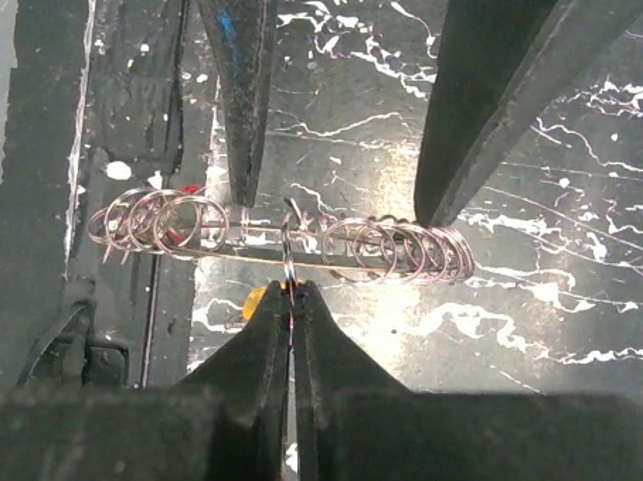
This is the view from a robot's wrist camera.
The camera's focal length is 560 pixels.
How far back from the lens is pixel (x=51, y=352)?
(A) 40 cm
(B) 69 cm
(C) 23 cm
(A) 40 cm
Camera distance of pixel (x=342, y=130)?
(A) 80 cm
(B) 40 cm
(B) 40 cm
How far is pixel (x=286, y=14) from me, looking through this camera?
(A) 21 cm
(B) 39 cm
(B) 39 cm
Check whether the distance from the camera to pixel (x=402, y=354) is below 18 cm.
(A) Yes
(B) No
(B) No
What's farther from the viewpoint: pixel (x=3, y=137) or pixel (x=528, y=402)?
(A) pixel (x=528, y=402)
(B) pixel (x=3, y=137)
(B) pixel (x=3, y=137)
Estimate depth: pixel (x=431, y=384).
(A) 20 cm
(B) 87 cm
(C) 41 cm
(C) 41 cm
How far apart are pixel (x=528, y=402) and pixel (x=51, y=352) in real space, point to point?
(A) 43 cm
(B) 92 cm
(A) 43 cm
